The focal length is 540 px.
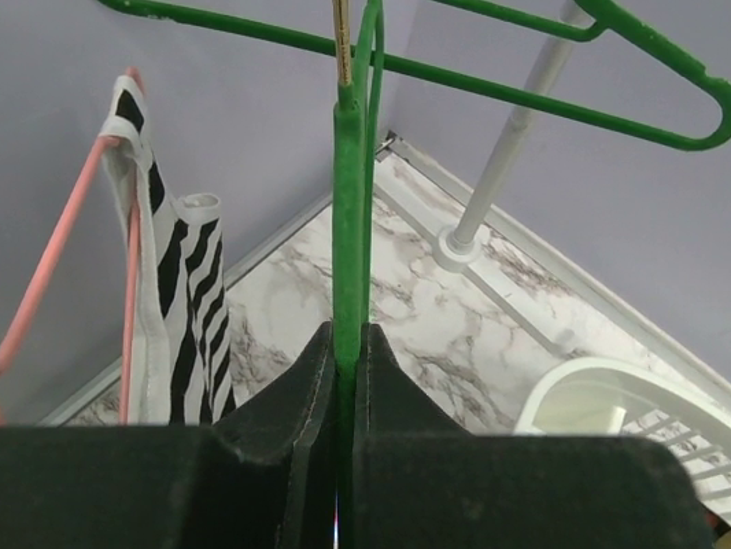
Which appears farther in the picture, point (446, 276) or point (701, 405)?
point (446, 276)

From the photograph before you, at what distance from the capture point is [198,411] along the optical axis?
0.35 meters

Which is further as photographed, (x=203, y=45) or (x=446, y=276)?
(x=446, y=276)

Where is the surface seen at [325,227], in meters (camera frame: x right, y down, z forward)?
(-0.051, -0.061, 0.696)

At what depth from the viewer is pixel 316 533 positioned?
73 mm

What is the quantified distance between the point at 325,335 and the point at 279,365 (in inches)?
19.00

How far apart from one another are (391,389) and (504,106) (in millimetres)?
616

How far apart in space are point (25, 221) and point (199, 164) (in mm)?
159

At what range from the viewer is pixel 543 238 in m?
0.74

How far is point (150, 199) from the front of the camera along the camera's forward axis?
276 mm

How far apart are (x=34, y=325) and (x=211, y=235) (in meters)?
0.20

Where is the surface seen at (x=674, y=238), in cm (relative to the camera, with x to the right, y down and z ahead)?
(35.0, -4.1, 59.9)

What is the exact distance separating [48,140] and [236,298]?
30.7cm

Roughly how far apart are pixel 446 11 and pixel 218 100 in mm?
310

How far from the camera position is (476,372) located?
0.63 metres

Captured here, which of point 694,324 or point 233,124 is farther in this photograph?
point 694,324

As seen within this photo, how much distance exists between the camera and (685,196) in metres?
0.56

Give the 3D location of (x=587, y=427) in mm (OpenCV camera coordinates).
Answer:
(218, 150, 522)

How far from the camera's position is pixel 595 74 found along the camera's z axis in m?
0.54

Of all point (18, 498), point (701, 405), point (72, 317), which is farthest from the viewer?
point (72, 317)

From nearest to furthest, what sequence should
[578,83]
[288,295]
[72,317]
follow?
[72,317] < [578,83] < [288,295]

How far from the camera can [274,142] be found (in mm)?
578

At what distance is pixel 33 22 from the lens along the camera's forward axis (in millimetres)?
296
